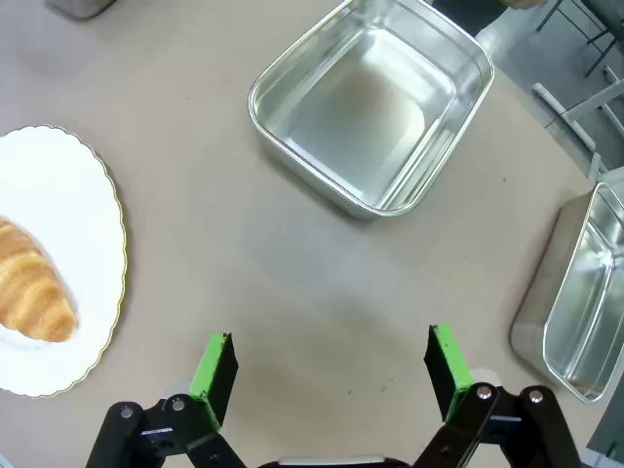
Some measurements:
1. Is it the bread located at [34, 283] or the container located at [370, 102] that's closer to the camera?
The bread
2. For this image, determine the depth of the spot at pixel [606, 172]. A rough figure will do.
1.29 meters
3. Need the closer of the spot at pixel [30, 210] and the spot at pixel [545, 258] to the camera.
The spot at pixel [30, 210]
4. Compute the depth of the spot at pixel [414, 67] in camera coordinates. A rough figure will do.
0.28 meters
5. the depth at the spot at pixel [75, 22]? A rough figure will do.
0.25 meters
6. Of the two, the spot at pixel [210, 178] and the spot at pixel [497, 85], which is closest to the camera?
The spot at pixel [210, 178]
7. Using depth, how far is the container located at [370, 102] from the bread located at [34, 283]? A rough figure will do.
0.29 meters
